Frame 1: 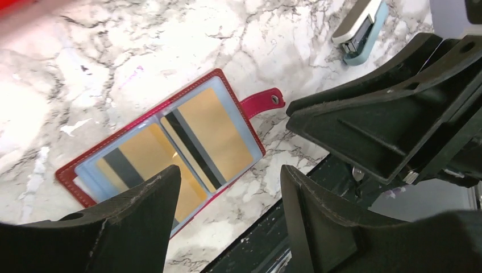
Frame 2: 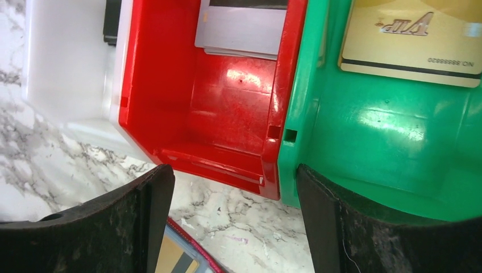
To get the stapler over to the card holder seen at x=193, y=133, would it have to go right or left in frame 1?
left

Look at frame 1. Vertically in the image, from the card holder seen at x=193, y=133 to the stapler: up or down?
up

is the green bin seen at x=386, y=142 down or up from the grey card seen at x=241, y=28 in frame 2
down

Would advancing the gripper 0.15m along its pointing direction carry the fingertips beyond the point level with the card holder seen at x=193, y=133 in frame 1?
yes

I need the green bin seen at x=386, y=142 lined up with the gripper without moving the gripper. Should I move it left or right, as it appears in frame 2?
left

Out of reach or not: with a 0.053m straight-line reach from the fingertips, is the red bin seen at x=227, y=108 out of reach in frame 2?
yes

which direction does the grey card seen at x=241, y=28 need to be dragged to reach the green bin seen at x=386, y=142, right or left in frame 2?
right

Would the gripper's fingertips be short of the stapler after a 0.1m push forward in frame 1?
yes

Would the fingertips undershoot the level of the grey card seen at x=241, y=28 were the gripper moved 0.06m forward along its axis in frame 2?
yes

